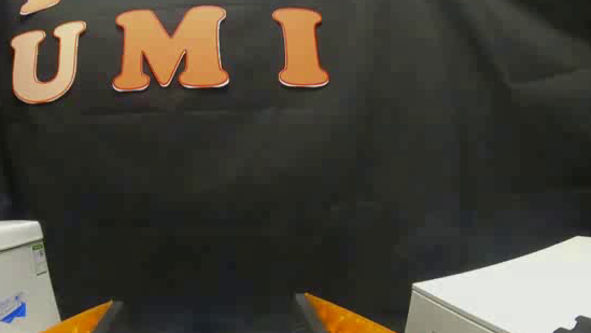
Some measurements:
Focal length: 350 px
Query: i need the depth for the surface at (x=328, y=78)
Answer in a sentence.
Result: The camera sees the surface at (x=328, y=78) at a depth of 1.2 m.
Query: how far is the surface at (x=496, y=78) from the surface at (x=423, y=212) in real life
Answer in a sentence.
Result: The surface at (x=423, y=212) and the surface at (x=496, y=78) are 0.7 m apart.
Query: The surface at (x=190, y=310) further away than the surface at (x=418, y=9)? Yes or no?
Result: no
Query: checking depth order, the surface at (x=496, y=78) or the surface at (x=5, y=189) nearer the camera? Answer in a sentence.
Result: Between the surface at (x=5, y=189) and the surface at (x=496, y=78), the nearer to the camera turns out to be the surface at (x=5, y=189).
Query: How far is the surface at (x=367, y=112) from me, looking through this camera? Answer in a sentence.
Result: From the viewpoint of this photo, the surface at (x=367, y=112) is 1.2 m away.
